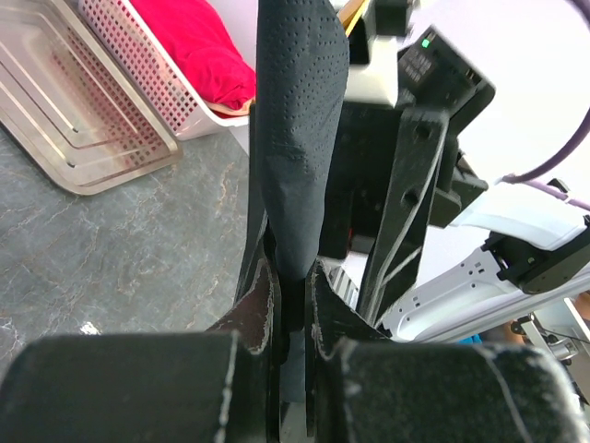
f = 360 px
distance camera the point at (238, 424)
1.6 inches
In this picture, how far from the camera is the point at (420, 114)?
7.0 inches
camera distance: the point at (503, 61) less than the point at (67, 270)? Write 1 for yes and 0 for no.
0
